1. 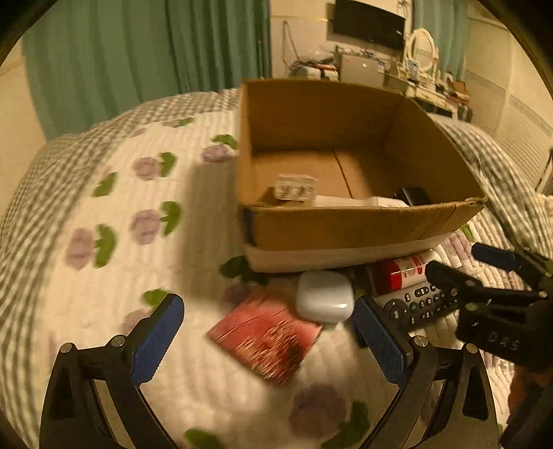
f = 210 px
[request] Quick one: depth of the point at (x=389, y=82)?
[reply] Maybe 1.393 metres.
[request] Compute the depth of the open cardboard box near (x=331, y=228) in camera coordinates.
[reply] I'd estimate 0.116 metres.
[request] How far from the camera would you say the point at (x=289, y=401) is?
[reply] The camera is 0.116 metres from the point at (x=289, y=401).
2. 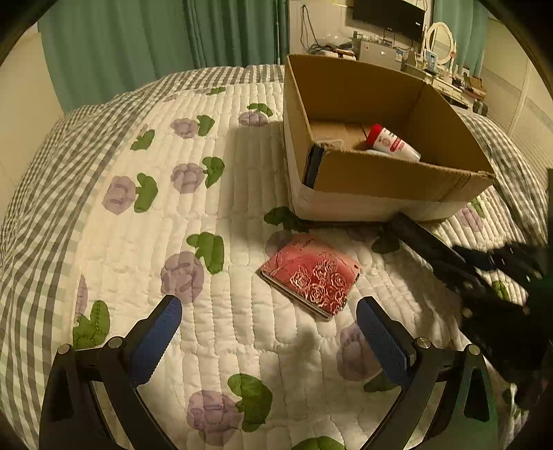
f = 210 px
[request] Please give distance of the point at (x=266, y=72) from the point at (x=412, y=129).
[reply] roughly 0.341 metres
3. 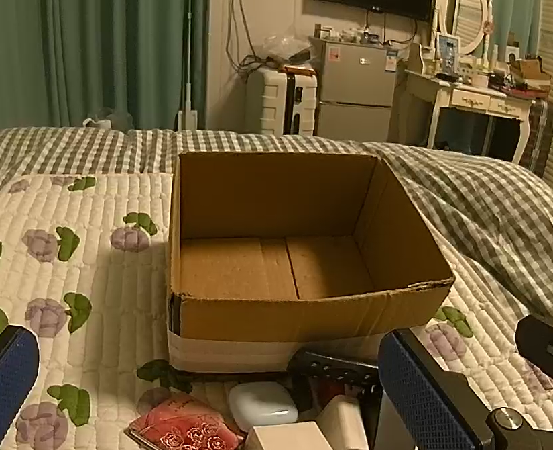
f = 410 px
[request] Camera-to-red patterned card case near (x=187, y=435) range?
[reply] The red patterned card case near (x=187, y=435) sits about 0.256 metres away.
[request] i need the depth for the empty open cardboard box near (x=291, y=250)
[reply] 0.468 metres from the camera.
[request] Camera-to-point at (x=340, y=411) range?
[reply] Close to 0.287 metres.
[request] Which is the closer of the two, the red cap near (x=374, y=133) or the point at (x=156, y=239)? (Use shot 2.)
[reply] The point at (x=156, y=239) is closer to the camera.
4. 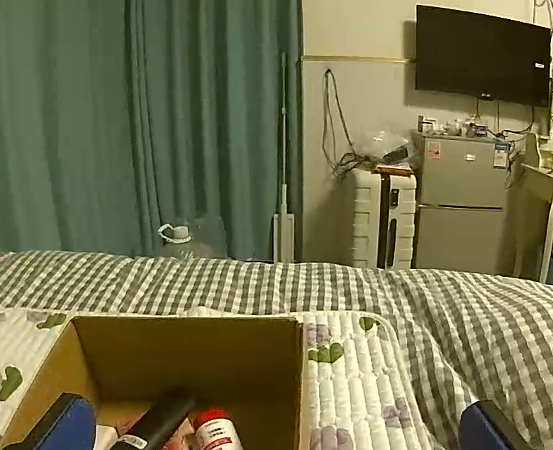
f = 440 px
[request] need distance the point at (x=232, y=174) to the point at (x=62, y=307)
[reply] The distance is about 1.787 metres.
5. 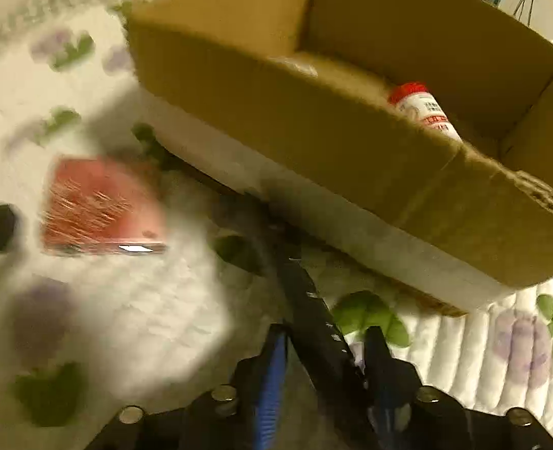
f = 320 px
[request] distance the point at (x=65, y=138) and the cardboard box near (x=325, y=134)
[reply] Somewhere around 0.183 metres.
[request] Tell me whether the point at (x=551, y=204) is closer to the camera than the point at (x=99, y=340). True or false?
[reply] true
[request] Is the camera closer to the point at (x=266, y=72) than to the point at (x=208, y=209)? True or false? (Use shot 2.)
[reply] false
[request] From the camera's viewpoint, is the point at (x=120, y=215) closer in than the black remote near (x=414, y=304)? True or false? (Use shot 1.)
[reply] false
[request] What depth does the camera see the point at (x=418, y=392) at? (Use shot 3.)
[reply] Somewhere near 0.091 metres.
